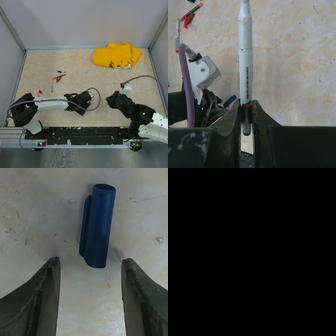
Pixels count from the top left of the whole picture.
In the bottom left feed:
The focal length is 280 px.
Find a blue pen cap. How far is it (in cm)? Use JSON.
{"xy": [97, 226], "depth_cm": 13.5}
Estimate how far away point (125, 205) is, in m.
0.14
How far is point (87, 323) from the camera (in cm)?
17.4
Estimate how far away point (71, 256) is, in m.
0.15
